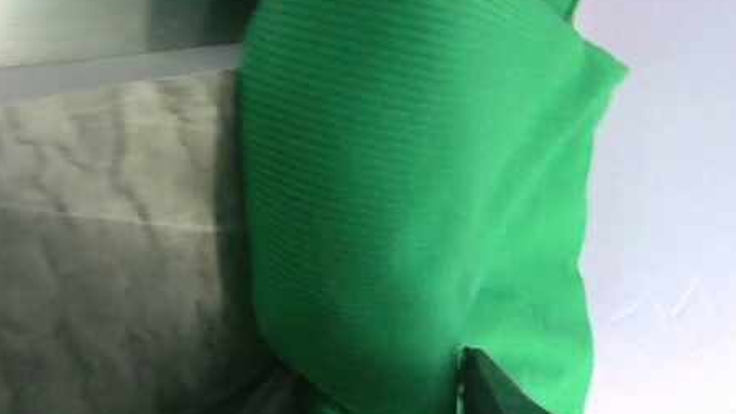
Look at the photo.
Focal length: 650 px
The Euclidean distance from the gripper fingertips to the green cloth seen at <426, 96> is 0.062 metres.
